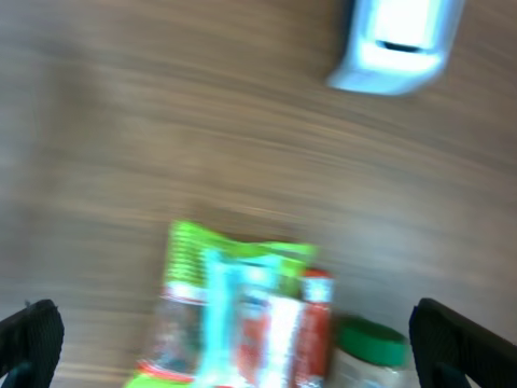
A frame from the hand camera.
Operator: Would pushing the green packet at (170, 360) to the right, as seen from the camera, move it toward the jar at (369, 356)?
Robot: Yes
Operator: Would moving the gripper right in the camera's view bring it closer to the green packet at (170, 360)?
Robot: No
Operator: If the gripper must move away from the jar at (369, 356), should it shift right or left in this view?
Robot: Left
